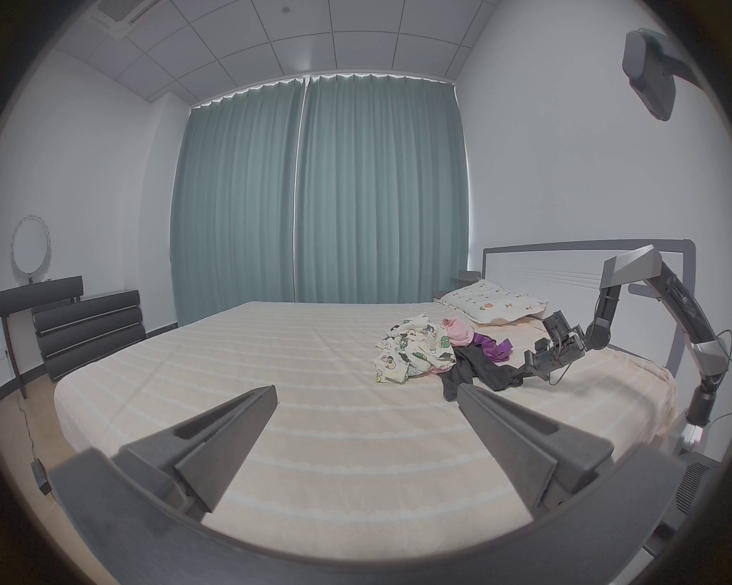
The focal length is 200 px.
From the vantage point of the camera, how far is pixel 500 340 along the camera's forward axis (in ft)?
2.37

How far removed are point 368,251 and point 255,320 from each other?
3.774ft

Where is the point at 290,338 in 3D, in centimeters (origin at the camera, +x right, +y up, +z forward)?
(-31.0, -19.0, 78.0)

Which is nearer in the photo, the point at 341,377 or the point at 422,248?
the point at 341,377

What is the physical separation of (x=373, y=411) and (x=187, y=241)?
2590 mm

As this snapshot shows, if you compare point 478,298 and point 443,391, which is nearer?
point 443,391

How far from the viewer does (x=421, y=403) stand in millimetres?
408

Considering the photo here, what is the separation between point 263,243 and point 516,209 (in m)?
2.14

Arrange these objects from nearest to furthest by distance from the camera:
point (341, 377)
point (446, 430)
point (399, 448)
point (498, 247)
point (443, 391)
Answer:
point (399, 448) < point (446, 430) < point (443, 391) < point (341, 377) < point (498, 247)

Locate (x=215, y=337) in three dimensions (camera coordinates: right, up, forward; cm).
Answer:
(-65.6, -19.6, 72.6)

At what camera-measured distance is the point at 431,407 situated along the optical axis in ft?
1.28

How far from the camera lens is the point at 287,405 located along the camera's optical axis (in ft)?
1.27

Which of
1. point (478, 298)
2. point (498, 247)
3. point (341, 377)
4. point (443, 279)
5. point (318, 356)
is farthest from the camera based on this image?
point (443, 279)

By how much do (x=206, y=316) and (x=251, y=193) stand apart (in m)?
1.46

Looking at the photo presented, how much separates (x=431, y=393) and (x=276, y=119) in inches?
102.40

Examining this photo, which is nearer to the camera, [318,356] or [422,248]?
[318,356]

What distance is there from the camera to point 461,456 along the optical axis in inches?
9.95

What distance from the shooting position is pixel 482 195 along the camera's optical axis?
4.869 feet

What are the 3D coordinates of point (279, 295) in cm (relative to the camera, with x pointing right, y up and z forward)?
(-84.6, -2.8, 185.1)

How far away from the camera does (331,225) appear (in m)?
1.76

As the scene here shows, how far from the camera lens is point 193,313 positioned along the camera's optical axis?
6.208 ft

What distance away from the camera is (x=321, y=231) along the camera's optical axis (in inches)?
69.47

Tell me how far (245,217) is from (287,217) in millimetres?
463
